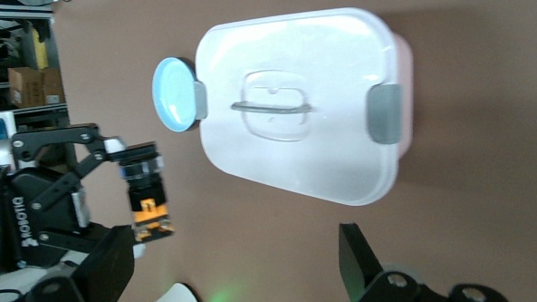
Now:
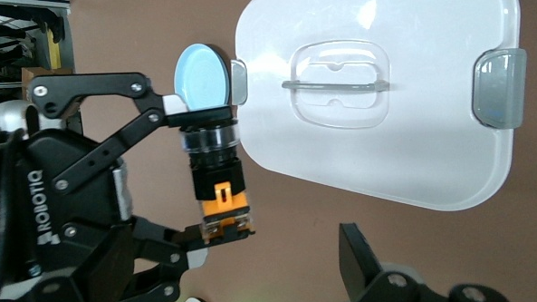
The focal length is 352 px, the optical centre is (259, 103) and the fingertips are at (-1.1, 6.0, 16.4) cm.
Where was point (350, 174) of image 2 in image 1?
[287, 177]
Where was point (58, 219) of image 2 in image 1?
[36, 229]
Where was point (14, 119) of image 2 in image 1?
[3, 154]
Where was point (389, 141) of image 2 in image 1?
[312, 151]
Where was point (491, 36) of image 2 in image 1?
[376, 74]
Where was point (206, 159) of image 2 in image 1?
[138, 183]
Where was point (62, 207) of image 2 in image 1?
[38, 221]
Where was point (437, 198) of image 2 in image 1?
[346, 196]
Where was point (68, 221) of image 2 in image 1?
[42, 230]
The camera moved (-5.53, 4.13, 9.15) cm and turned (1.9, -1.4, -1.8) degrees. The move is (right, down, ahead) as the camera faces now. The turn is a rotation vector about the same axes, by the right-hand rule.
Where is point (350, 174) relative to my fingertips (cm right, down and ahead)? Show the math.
Same point in image 1: (287, 177)
Lens distortion: small
Corrected for the turn = (287, 177) rotated by (-1.9, 1.4, 1.8) degrees = (293, 190)
Shift in x = 293 − 350 = -57 px
Pixels from centre = 293 − 259 = 34 px
Depth = (focal length × move right − pixels from centre × move ahead) ÷ shift = (352 × (-5.53) − 34 × 9.15) ÷ (-57) = (-1946.56 − 311.1) ÷ (-57) = -2257.66 ÷ (-57) = 39.6 cm
Right of the camera ≈ 10.4 cm
Down from the camera ≈ 8.1 cm
Offset = (right, down, depth) − fingertips = (10.4, 8.1, 39.6) − (-1.1, 6.0, 16.4) = (11.5, 2.1, 23.2) cm
If I closed now, would that point be between the fingertips? no
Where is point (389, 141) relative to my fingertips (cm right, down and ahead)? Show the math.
Same point in image 1: (312, 151)
Lens distortion: small
Corrected for the turn = (312, 151) rotated by (-1.9, 1.4, 1.8) degrees = (319, 165)
Shift in x = 319 − 389 = -70 px
Pixels from centre = 319 − 259 = 60 px
Depth = (focal length × move right − pixels from centre × move ahead) ÷ shift = (352 × (-5.53) − 60 × 9.15) ÷ (-70) = (-1946.56 − 549) ÷ (-70) = -2495.56 ÷ (-70) = 35.7 cm
Right of the camera ≈ 13.3 cm
Down from the camera ≈ 4.0 cm
Offset = (right, down, depth) − fingertips = (13.3, 4.0, 35.7) − (-1.1, 6.0, 16.4) = (14.4, -2.0, 19.3) cm
If I closed now, would that point be between the fingertips? no
